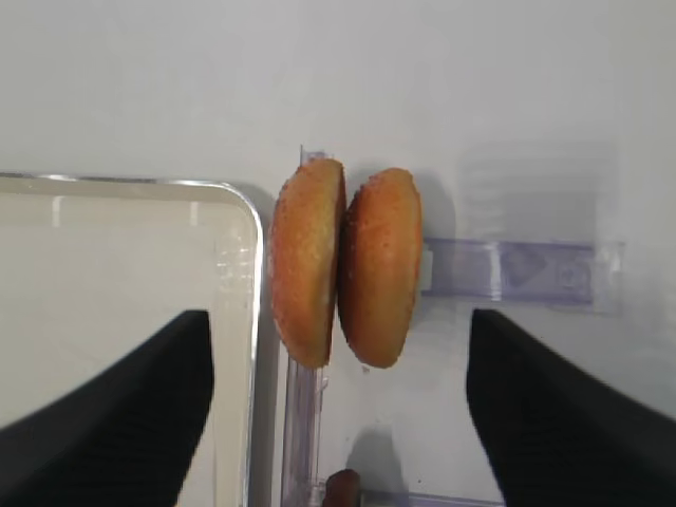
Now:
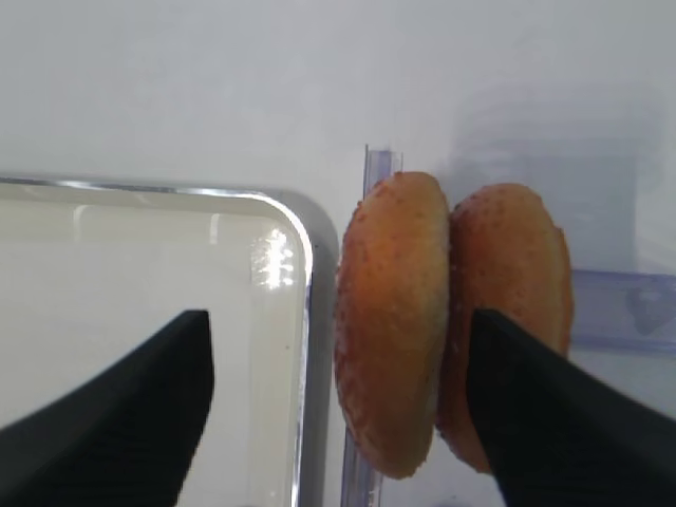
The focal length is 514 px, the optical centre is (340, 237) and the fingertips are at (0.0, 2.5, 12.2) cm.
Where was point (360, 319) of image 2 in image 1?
[281, 248]
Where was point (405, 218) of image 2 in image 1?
[310, 183]
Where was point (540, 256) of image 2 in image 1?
[402, 209]
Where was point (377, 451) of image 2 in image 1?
[293, 341]
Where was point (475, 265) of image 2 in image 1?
[363, 218]
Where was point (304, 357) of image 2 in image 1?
[257, 309]
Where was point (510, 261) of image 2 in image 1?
[383, 213]
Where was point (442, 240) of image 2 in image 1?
[333, 195]
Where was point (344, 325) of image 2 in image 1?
[273, 257]
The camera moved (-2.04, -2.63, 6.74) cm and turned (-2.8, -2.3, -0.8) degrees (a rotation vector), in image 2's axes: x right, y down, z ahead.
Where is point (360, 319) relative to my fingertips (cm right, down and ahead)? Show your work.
Same point in image 1: (281, 248)
Lens distortion: small
Corrected for the turn = (281, 248) rotated by (2.8, 2.3, 0.8) degrees = (302, 222)
Parallax in y = 222 - 319 = -97 px
Pixels from centre = 222 - 237 = -15 px
Depth = (focal length * move down - pixels from centre * move ahead) / parallax = (514 * (-2.63) - (-15) * 6.74) / (-97) = (-1351.82 - (-101.1)) / (-97) = -1250.72 / (-97) = 12.9 cm
Right of the camera = (x - centre x) * depth / focal length = (360 - 340) * 12.9 / 514 = 0.5 cm
Down from the camera = (y - centre y) * depth / focal length = (319 - 237) * 12.9 / 514 = 2.1 cm
From the fingertips = (right, down, depth) - fingertips = (0.5, 2.1, 12.9) - (0.0, 2.5, 12.2) = (0.5, -0.4, 0.7) cm
Would the fingertips close on that exact spot? maybe
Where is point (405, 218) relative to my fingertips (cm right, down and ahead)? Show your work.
Same point in image 1: (310, 183)
Lens distortion: small
Corrected for the turn = (310, 183) rotated by (2.8, 2.3, 0.8) degrees = (331, 157)
Parallax in x = 331 - 405 = -74 px
Pixels from centre = 331 - 340 = -9 px
Depth = (focal length * move right - pixels from centre * move ahead) / parallax = (514 * (-2.04) - (-9) * 6.74) / (-74) = (-1048.56 - (-60.66)) / (-74) = -987.9 / (-74) = 13.3 cm
Right of the camera = (x - centre x) * depth / focal length = (405 - 340) * 13.3 / 514 = 1.7 cm
Down from the camera = (y - centre y) * depth / focal length = (218 - 237) * 13.3 / 514 = -0.5 cm
From the fingertips = (right, down, depth) - fingertips = (1.7, -0.5, 13.3) - (0.0, 2.5, 12.2) = (1.7, -3.0, 1.1) cm
Would the fingertips close on that exact spot? no
